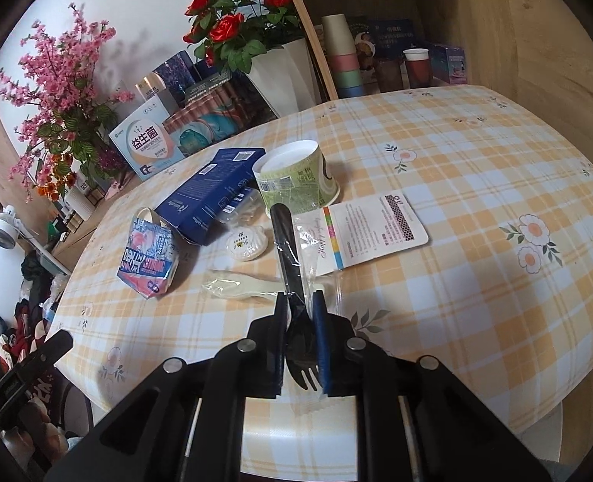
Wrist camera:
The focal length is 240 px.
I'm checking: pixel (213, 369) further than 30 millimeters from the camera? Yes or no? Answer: Yes
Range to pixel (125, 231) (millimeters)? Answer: ~421 millimeters
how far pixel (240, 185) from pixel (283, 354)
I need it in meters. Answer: ~0.228 meters
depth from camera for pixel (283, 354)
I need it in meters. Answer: ~0.077 meters
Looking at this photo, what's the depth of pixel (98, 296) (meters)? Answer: ~0.305 meters
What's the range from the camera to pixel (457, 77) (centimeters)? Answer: ~42.4 centimeters
